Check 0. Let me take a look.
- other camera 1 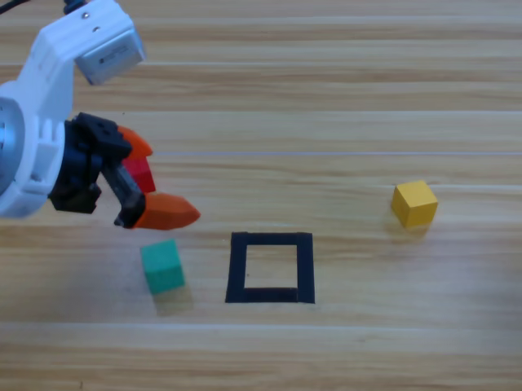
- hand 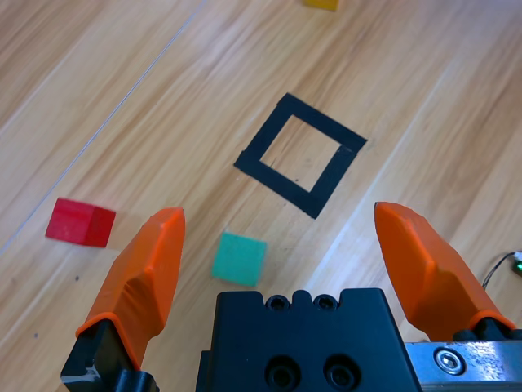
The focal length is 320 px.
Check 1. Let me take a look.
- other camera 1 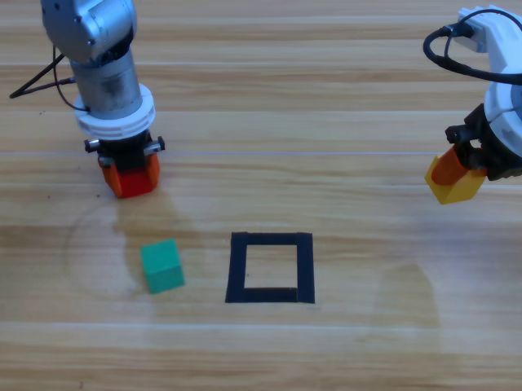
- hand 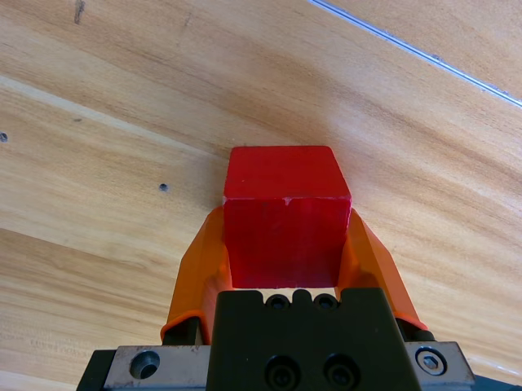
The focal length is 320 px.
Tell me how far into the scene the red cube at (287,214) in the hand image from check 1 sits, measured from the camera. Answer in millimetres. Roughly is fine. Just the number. 103
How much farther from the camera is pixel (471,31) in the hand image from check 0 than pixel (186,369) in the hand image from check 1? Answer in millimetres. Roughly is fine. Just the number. 282
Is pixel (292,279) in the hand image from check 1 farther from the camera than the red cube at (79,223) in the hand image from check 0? no
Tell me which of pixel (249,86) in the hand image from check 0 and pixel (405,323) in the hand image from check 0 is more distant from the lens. pixel (249,86) in the hand image from check 0
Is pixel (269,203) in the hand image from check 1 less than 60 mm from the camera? no
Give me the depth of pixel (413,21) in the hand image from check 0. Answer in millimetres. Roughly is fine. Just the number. 363
